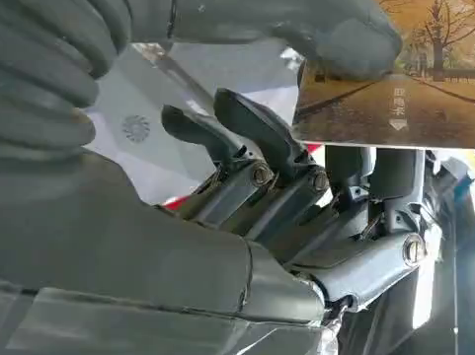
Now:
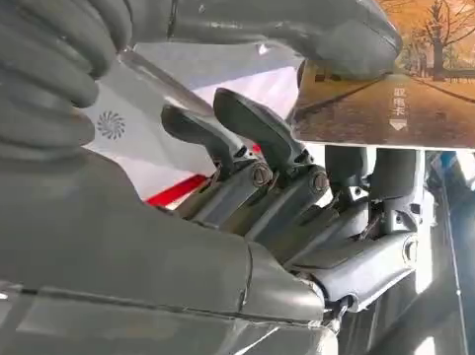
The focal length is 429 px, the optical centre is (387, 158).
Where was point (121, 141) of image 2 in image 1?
[144, 145]
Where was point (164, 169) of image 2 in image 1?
[180, 177]
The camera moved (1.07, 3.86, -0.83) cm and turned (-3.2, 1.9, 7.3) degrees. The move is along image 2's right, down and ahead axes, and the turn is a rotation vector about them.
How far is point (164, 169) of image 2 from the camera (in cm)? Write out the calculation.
Same point in image 1: (180, 177)
Lens distortion: small
Without the rotation = (180, 177) rotated by (3.2, -1.9, -7.3) degrees = (165, 181)
Parallax in y = 181 − 169 = 12 px
Pixels from centre = 181 − 158 = 23 px
Depth = (focal length × move down − pixels from centre × move ahead) ÷ parallax = (429 × 3.86 − 23 × (-0.83)) ÷ 12 = (1655.94 − (-19.09)) ÷ 12 = 1675.03 ÷ 12 = 139.6 cm
